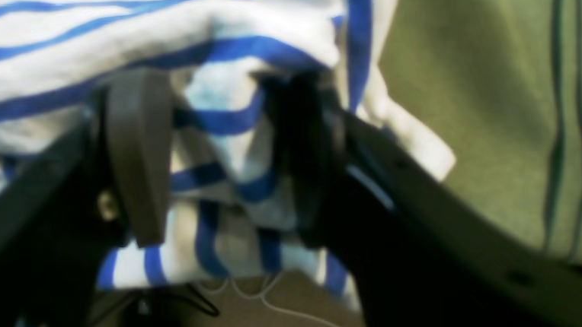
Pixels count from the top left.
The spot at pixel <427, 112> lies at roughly 149 mm from the camera.
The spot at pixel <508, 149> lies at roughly 150 mm from the camera.
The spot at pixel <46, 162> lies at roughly 77 mm from the camera.
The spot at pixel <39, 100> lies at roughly 102 mm from the camera.
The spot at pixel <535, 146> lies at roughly 151 mm from the camera.
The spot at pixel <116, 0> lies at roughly 109 mm from the camera.
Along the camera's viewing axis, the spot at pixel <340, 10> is 104 mm out.
